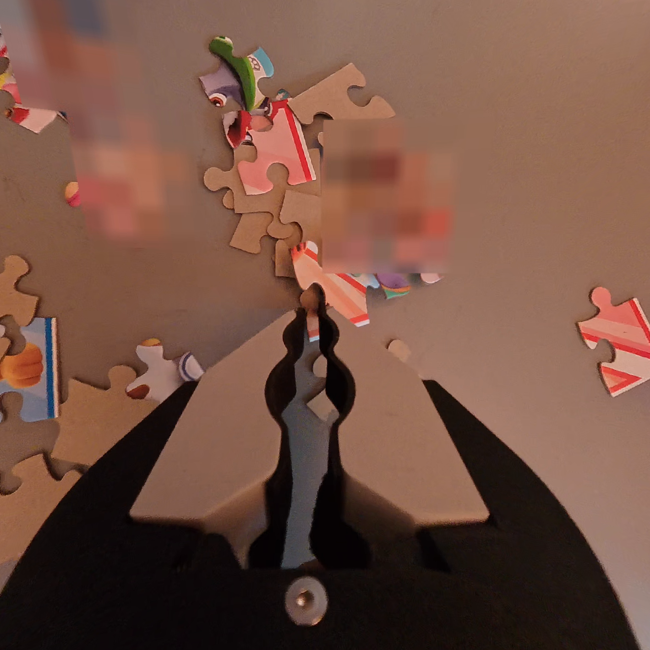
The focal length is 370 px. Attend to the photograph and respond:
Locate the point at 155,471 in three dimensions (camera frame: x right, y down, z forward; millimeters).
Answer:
(-33, 29, 68)

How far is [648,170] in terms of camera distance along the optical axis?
19.8cm

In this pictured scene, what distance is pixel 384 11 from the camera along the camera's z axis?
0.193m

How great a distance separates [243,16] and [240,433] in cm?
20.1

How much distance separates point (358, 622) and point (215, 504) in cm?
3.0

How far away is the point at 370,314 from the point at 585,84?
0.163 metres

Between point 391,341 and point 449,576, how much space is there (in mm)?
123

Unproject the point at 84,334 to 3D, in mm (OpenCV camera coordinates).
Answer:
(-105, 5, 155)

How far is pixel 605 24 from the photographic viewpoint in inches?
8.14

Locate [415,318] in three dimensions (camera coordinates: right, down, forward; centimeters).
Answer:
(4.1, -0.2, 17.4)

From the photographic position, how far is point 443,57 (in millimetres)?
194

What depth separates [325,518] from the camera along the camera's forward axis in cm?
15.6

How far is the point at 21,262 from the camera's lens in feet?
0.508

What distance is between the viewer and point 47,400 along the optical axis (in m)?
0.147

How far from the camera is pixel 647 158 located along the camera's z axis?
199mm

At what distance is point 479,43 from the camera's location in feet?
0.647
